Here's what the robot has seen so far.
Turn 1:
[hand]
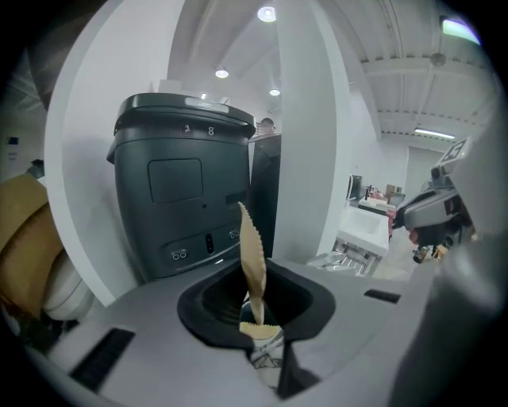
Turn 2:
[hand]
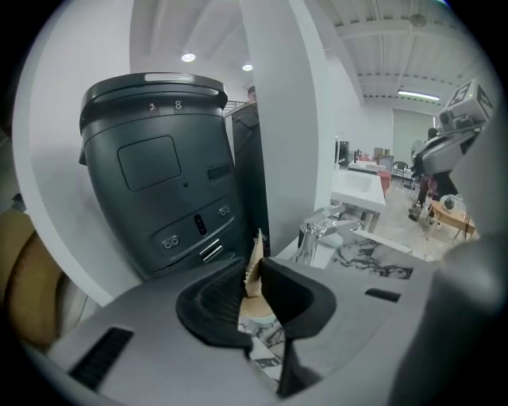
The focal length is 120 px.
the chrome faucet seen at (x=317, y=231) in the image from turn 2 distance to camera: 8.7 inches
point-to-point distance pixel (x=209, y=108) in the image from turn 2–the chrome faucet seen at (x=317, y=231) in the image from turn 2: 20.3 inches
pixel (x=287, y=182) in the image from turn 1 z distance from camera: 19.7 inches
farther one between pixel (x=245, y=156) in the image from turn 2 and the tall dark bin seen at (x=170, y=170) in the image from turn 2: Pixel (x=245, y=156) in the image from turn 2
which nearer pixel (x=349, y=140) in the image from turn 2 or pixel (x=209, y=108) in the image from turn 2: Pixel (x=209, y=108) in the image from turn 2
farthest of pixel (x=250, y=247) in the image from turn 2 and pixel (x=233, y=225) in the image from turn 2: Pixel (x=250, y=247) in the image from turn 2
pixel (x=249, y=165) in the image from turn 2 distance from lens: 31.0 inches
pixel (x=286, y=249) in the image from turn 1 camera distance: 21.8 inches
